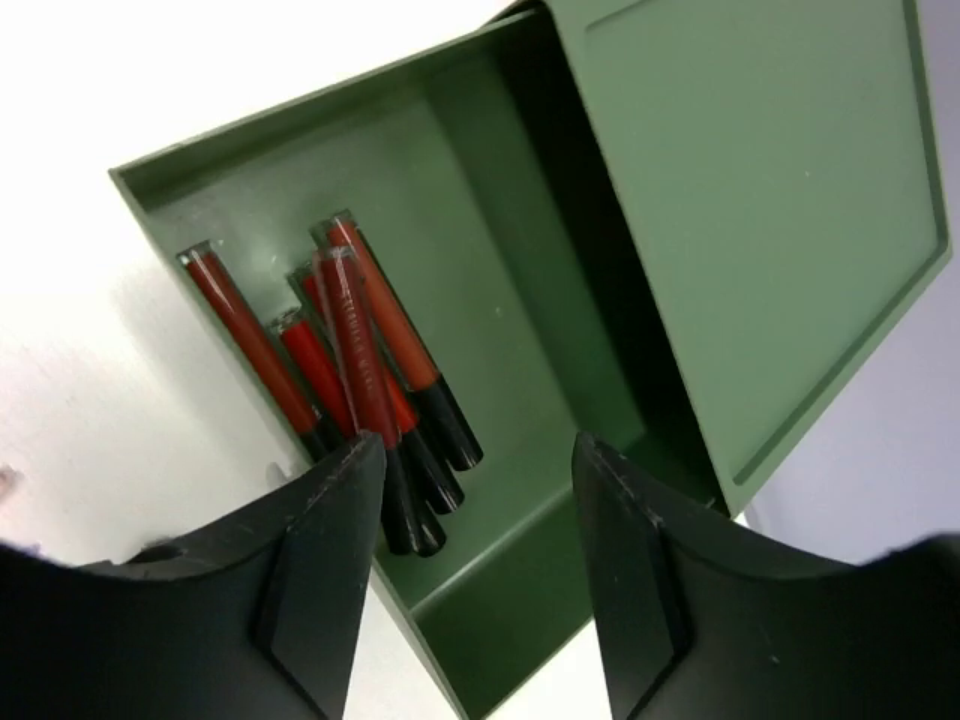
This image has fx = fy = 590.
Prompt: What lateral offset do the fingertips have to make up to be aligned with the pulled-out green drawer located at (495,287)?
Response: right: 0.008 m

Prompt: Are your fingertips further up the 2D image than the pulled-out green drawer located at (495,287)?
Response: no

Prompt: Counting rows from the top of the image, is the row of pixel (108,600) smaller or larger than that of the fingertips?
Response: larger

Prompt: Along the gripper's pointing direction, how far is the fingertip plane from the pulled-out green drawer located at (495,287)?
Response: 0.093 m

